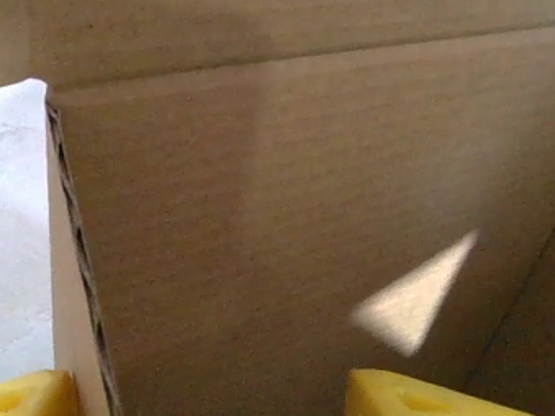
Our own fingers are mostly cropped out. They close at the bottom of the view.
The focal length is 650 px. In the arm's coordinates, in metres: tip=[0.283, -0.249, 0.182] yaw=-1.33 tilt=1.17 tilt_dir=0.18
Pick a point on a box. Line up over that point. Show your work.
Box: at (390, 112)
Going straight down, the gripper lands: below the picture
Gap right in the picture ≈ 0.032 m
Gap up in the picture ≈ 0.049 m
Picture right, in the arm's axes = (cos(yaw), sin(yaw)) = (cos(-1.33), sin(-1.33)) = (0.238, -0.971)
Picture up, in the arm's axes = (-sin(yaw), cos(yaw)) = (0.971, 0.238)
Move = gap right * picture right + gap up * picture up = 0.032 * (0.238, -0.971) + 0.049 * (0.971, 0.238) = (0.055, -0.019) m
Target = tip + move = (0.283, -0.249) + (0.055, -0.019) = (0.338, -0.268) m
Length of the move = sqrt(0.055^2 + (-0.019)^2) = 0.058 m
Lined up before the move (within 0.02 m)? 0.058 >= 0.02, so no
